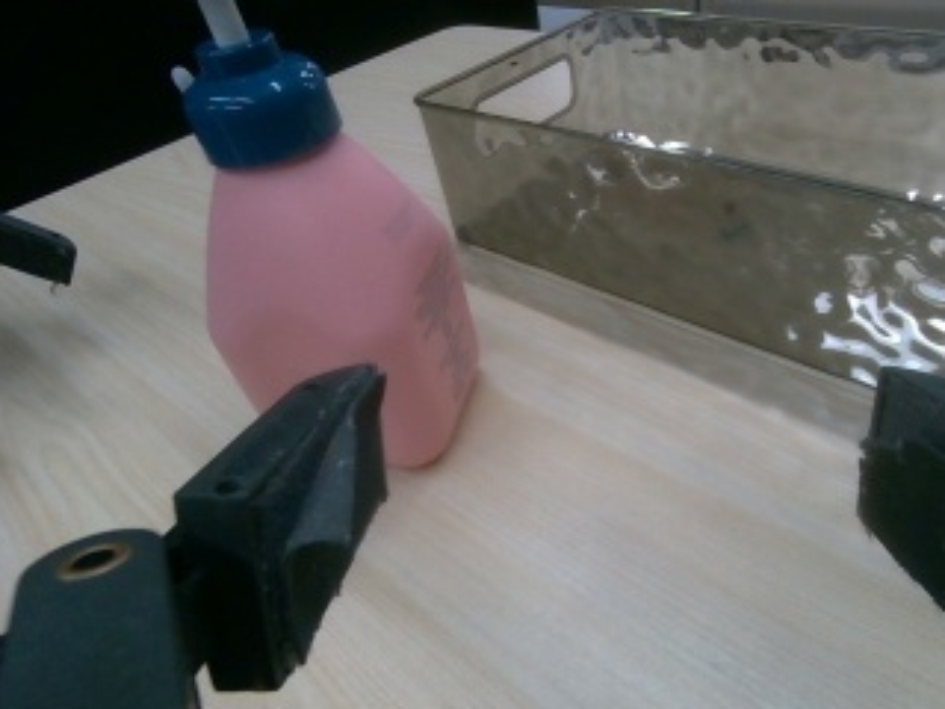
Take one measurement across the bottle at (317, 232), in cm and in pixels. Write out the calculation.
True span ≈ 6.6 cm
Edge pixels: (206, 247), (432, 217)
Span in pixels = sqrt((432 - 206)^2 + (247 - 217)^2) = 228 px
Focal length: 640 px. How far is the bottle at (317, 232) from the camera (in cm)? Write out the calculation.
Depth = focal length * true span / span in pixels = 640 * 6.6 / 228 = 18.5 cm
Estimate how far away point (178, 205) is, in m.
0.431
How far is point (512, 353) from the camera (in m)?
0.275
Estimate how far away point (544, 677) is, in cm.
17.3
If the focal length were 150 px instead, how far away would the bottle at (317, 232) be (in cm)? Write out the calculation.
Depth = focal length * true span / span in pixels = 150 * 6.6 / 228 = 4.3 cm
